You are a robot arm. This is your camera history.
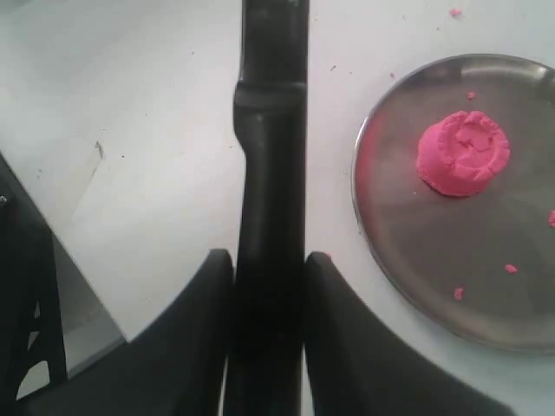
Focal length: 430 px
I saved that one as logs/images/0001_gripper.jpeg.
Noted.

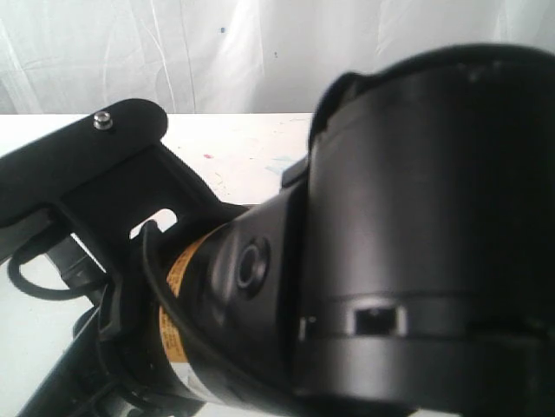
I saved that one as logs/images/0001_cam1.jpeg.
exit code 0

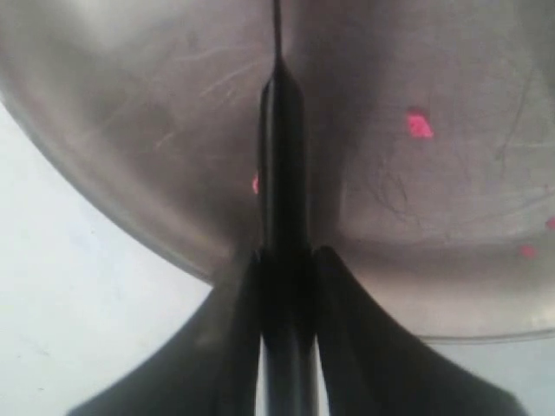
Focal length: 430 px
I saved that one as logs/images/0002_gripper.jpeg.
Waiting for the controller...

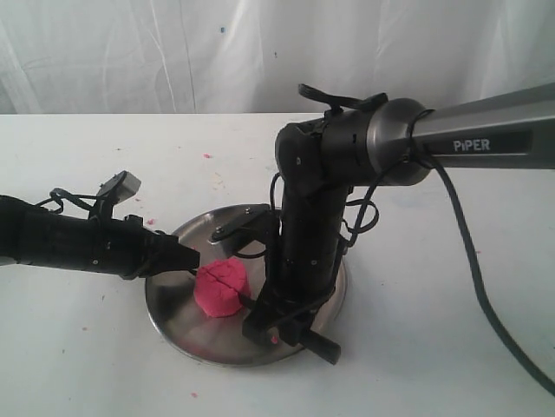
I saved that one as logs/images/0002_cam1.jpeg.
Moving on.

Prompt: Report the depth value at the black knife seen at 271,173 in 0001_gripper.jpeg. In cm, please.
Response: 11.1

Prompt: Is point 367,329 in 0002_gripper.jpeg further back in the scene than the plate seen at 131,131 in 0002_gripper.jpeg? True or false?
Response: False

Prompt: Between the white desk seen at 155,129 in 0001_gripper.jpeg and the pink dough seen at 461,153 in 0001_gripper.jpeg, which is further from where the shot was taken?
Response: white desk

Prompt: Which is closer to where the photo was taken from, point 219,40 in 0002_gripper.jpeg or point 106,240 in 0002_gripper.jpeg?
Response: point 219,40 in 0002_gripper.jpeg

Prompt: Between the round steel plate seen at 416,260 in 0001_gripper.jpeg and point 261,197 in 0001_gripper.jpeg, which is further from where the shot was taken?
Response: round steel plate seen at 416,260 in 0001_gripper.jpeg

